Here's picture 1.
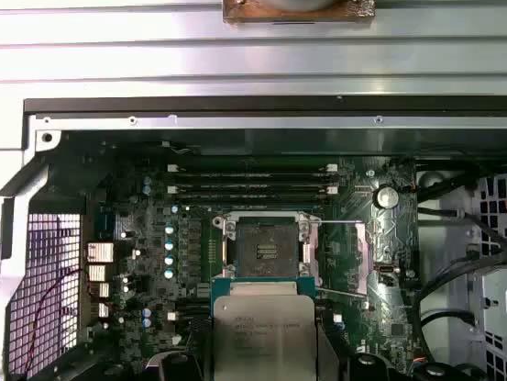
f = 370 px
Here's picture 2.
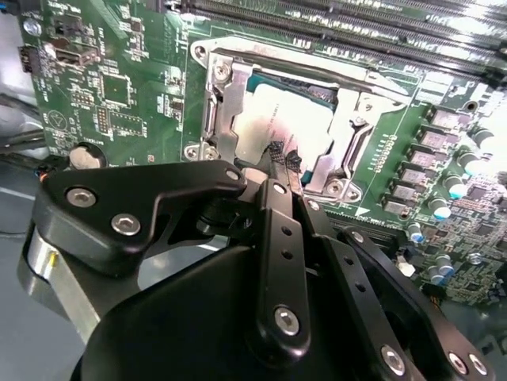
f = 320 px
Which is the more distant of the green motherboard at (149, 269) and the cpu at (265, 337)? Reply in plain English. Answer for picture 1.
Out of the green motherboard at (149, 269) and the cpu at (265, 337), the one further from the camera is the green motherboard.
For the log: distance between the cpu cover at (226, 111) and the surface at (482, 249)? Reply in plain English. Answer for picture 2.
The segment joining the cpu cover at (226, 111) and the surface at (482, 249) has a length of 17 centimetres.
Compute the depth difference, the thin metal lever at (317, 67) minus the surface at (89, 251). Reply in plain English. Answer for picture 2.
Subtracting the depth of the surface at (89, 251) from that of the thin metal lever at (317, 67) gives 7 centimetres.
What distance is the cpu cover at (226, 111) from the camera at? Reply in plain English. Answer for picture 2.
Measured from the camera, the cpu cover at (226, 111) is 16 centimetres away.
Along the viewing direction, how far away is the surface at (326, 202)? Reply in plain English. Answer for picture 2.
Seen from the camera, the surface at (326, 202) lies at a depth of 18 centimetres.
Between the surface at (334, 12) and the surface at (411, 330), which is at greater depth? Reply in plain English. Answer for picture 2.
Depth comparison of the surface at (334, 12) and the surface at (411, 330): the farther is the surface at (334, 12).
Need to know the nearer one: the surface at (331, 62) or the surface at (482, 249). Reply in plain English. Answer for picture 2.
Of the surface at (331, 62) and the surface at (482, 249), the one in front from the camera's view is the surface at (331, 62).
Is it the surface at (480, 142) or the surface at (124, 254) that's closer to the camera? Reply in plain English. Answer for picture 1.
Of the surface at (480, 142) and the surface at (124, 254), the one in front from the camera's view is the surface at (480, 142).
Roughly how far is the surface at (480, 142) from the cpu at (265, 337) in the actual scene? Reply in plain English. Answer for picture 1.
Measured point to point, the surface at (480, 142) and the cpu at (265, 337) are 24 centimetres apart.
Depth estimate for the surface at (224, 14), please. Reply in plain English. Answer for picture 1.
The photo places the surface at (224, 14) at a depth of 37 centimetres.
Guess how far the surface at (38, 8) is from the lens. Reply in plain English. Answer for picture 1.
Judging by eye, the surface at (38, 8) is 38 centimetres from the camera.
